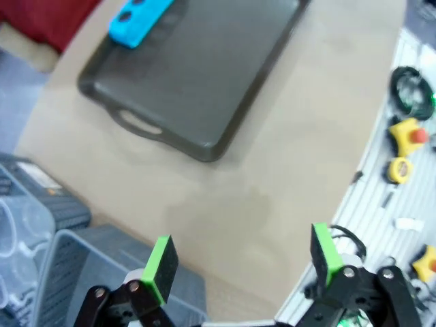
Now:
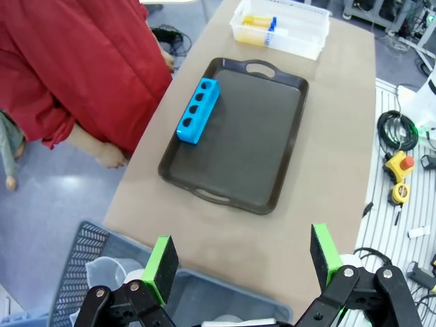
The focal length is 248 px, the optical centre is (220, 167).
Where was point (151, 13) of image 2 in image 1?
out of view
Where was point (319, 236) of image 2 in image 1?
on the gripper
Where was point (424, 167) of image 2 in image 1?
[432, 148]
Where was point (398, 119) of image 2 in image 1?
[414, 80]
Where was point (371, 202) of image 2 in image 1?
[361, 170]
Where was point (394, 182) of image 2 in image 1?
[395, 154]
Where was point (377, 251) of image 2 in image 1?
[353, 234]
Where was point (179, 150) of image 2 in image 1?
[111, 55]
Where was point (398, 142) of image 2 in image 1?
[409, 107]
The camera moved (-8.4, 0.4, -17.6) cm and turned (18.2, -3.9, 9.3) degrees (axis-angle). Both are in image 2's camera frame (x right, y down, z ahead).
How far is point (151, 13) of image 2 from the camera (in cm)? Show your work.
Same point in image 1: out of view, so can't triangulate
Depth ≈ 214.5 cm
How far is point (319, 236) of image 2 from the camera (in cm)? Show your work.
Same point in image 1: it moves with the camera, so can't triangulate
Depth ≈ 11.8 cm
